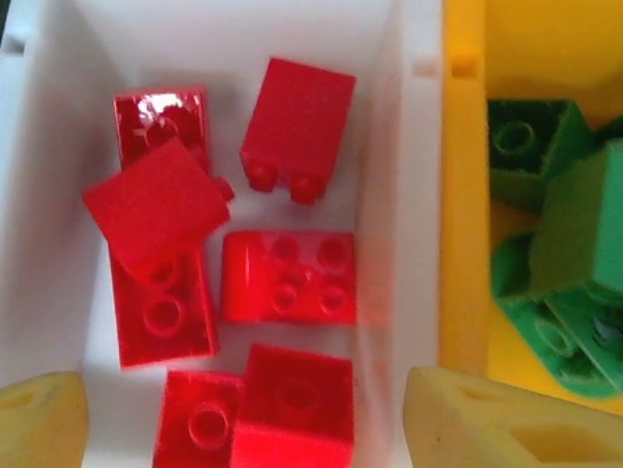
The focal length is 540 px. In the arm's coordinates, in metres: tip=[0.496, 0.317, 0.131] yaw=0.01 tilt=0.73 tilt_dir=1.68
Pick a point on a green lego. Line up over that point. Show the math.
Green lego: at (605, 241)
Spot straight below the gripper: (263, 377)
Gap right in the picture ~ 0.088 m
Gap up in the picture ~ 0.032 m
Picture right, in the arm's axes = (cos(yaw), sin(yaw)) = (cos(0.01), sin(0.01)) = (1.000, 0.010)
Picture up, in the arm's axes = (-sin(yaw), cos(yaw)) = (-0.010, 1.000)
Move = gap right * picture right + gap up * picture up = 0.088 * (1.000, 0.010) + 0.032 * (-0.010, 1.000) = (0.088, 0.033) m
New position = tip + move = (0.496, 0.317) + (0.088, 0.033) = (0.584, 0.350) m
Length of the move = sqrt(0.088**2 + 0.033**2) = 0.094 m
Already lined up (within 0.02 m)? 0.094 >= 0.02, so no
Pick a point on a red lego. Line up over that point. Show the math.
Red lego: at (301, 112)
Spot straight below the gripper: (263, 377)
Gap right in the picture ~ 0.015 m
Gap up in the picture ~ 0.085 m
Picture right, in the arm's axes = (cos(yaw), sin(yaw)) = (cos(0.01), sin(0.01)) = (1.000, 0.010)
Picture up, in the arm's axes = (-sin(yaw), cos(yaw)) = (-0.010, 1.000)
Move = gap right * picture right + gap up * picture up = 0.015 * (1.000, 0.010) + 0.085 * (-0.010, 1.000) = (0.014, 0.085) m
New position = tip + move = (0.496, 0.317) + (0.014, 0.085) = (0.510, 0.402) m
Length of the move = sqrt(0.014**2 + 0.085**2) = 0.086 m
Already lined up (within 0.02 m)? 0.086 >= 0.02, so no
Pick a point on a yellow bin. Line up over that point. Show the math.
Yellow bin: at (547, 29)
Spot straight below the gripper: (263, 377)
Gap right in the picture ~ 0.086 m
Gap up in the picture ~ 0.094 m
Picture right, in the arm's axes = (cos(yaw), sin(yaw)) = (cos(0.01), sin(0.01)) = (1.000, 0.010)
Picture up, in the arm's axes = (-sin(yaw), cos(yaw)) = (-0.010, 1.000)
Move = gap right * picture right + gap up * picture up = 0.086 * (1.000, 0.010) + 0.094 * (-0.010, 1.000) = (0.085, 0.095) m
New position = tip + move = (0.496, 0.317) + (0.085, 0.095) = (0.581, 0.412) m
Length of the move = sqrt(0.085**2 + 0.095**2) = 0.127 m
Already lined up (within 0.02 m)? 0.127 >= 0.02, so no
